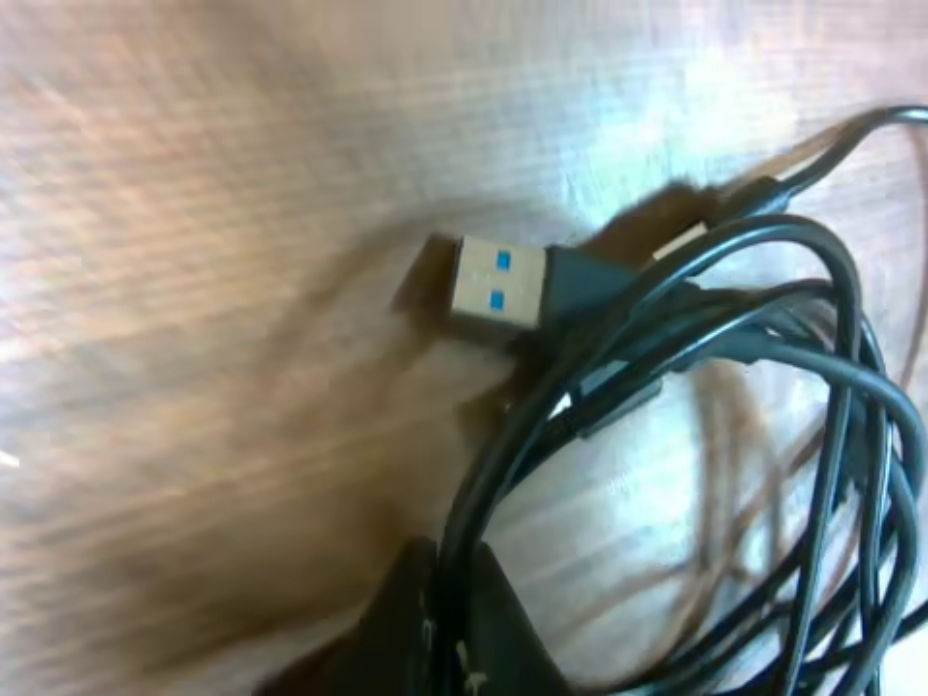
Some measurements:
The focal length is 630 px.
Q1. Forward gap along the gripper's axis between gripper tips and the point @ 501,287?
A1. 1.3 cm

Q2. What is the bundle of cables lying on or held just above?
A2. A wood-grain surface

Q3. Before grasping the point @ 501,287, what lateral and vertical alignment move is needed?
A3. 0.8 cm to the right and 4.1 cm up

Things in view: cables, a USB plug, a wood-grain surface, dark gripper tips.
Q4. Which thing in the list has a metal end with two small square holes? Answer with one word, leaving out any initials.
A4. Plug

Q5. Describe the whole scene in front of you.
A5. A looped bundle of black cables is over a brown wood-grain surface, with a silver USB plug sticking out to the left. The dark tips of your gripper are at the bottom edge, by part of the cable. Bright light reflects off the surface, and the cables cast shadows on it.

